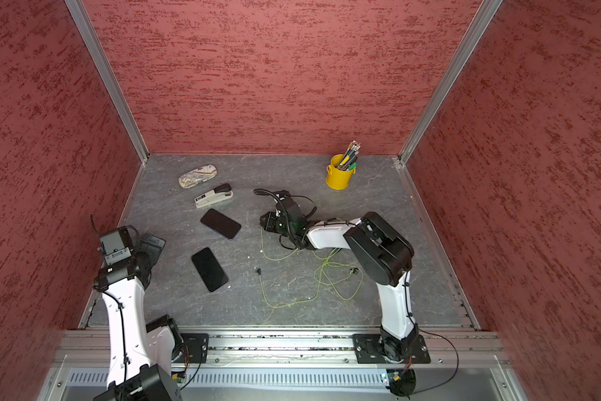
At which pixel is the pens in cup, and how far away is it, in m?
(348, 162), 1.051 m
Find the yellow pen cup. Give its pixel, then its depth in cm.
(336, 179), 109.4 cm
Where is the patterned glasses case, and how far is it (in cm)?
(202, 173), 112.9 cm
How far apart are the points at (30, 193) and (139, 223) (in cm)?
39.3
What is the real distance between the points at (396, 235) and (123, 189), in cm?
100.4
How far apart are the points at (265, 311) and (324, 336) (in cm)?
18.4
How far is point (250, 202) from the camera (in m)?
1.082
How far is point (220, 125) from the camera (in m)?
1.147
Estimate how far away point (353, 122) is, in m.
1.133
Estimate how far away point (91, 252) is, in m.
0.900
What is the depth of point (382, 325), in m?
0.670
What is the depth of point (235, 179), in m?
1.157
